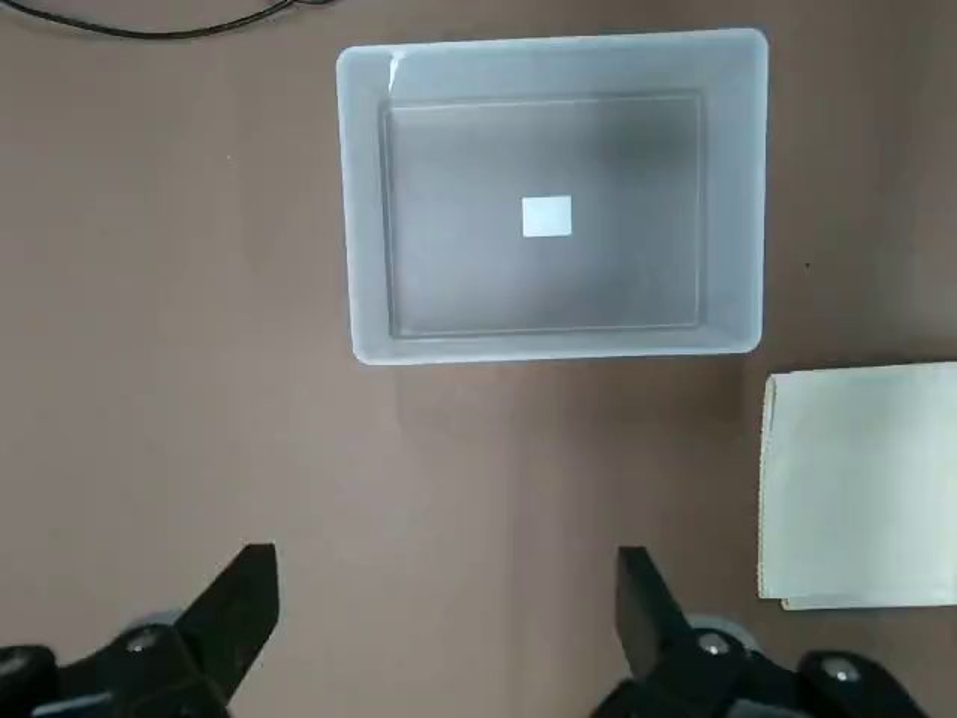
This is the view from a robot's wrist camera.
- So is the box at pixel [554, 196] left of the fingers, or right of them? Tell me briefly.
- That's right.
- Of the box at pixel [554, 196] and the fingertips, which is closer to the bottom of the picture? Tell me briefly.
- The fingertips are nearer the bottom of the picture than the box at pixel [554, 196].
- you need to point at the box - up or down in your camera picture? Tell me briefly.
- Up from the camera's view.
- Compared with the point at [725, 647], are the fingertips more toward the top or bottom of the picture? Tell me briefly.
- The fingertips are closer to the top edge than the point at [725, 647].
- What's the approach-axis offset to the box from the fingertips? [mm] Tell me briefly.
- 414 mm more.
